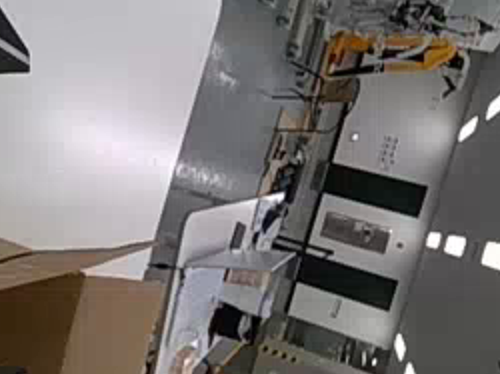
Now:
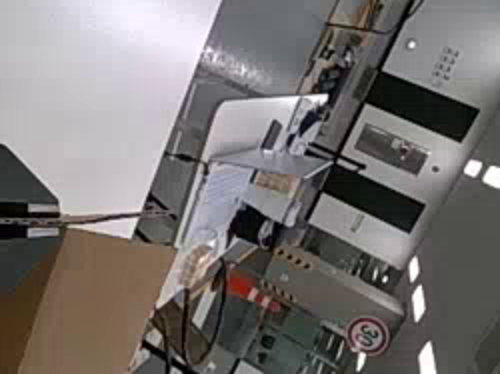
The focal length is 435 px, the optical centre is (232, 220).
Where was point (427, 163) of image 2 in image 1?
[390, 240]
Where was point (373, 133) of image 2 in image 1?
[335, 219]
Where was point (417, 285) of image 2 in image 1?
[406, 363]
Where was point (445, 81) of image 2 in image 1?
[390, 164]
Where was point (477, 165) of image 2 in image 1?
[436, 236]
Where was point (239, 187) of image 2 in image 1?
[214, 286]
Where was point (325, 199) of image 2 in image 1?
[300, 288]
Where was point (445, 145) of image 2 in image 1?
[403, 221]
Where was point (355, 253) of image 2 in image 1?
[339, 339]
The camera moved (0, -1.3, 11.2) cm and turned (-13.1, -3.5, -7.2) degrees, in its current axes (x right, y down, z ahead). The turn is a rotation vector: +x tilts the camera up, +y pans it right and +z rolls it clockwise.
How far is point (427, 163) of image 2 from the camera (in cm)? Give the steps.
Same point in image 1: (390, 240)
Lens distortion: small
With the camera's turn undone = (390, 240) rotated by (13.1, 3.5, 7.2) degrees = (425, 161)
Disparity in x = 425 - 427 = -2 px, too small to triangulate
Depth ≈ 974.7 cm
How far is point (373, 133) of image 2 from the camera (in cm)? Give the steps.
Same point in image 1: (335, 219)
Lens distortion: small
With the camera's turn undone = (335, 219) rotated by (13.1, 3.5, 7.2) degrees = (372, 132)
Disparity in x = 372 - 373 = -1 px, too small to triangulate
Depth ≈ 1009.1 cm
